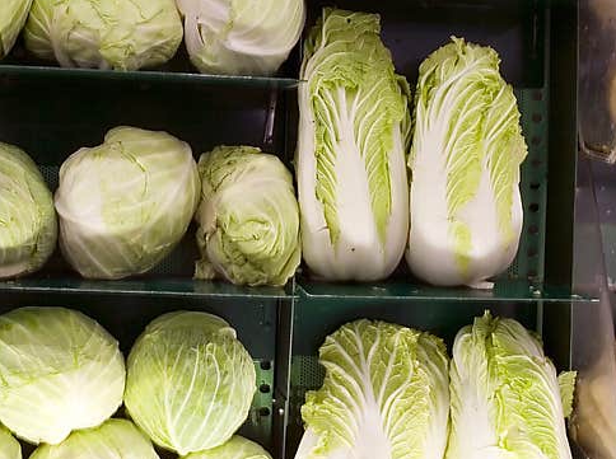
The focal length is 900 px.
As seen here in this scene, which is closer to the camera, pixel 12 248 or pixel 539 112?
pixel 12 248

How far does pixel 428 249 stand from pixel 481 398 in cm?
39

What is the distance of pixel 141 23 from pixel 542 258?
50.4 inches

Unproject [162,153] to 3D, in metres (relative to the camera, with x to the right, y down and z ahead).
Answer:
(-0.34, -0.18, 2.06)

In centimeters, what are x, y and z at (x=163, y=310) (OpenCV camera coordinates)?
(-39, 22, 239)

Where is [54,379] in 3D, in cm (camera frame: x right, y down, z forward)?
(-57, 34, 200)

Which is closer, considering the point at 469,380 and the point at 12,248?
the point at 12,248

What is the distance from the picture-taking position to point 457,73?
2.28 metres

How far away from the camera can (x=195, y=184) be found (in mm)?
2120

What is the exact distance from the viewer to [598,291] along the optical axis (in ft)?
7.28

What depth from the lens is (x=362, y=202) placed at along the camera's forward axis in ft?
7.05

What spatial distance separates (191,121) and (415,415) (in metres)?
0.95

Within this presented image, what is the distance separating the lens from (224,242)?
204cm

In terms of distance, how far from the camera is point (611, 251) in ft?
8.51

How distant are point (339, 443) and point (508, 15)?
126 centimetres

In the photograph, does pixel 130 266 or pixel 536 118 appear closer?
pixel 130 266

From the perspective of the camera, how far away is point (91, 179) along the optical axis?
6.50 ft

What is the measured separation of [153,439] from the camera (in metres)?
2.14

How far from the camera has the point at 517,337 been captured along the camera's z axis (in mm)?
2361

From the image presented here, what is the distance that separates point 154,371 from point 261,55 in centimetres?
78

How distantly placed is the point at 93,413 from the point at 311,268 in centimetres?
62
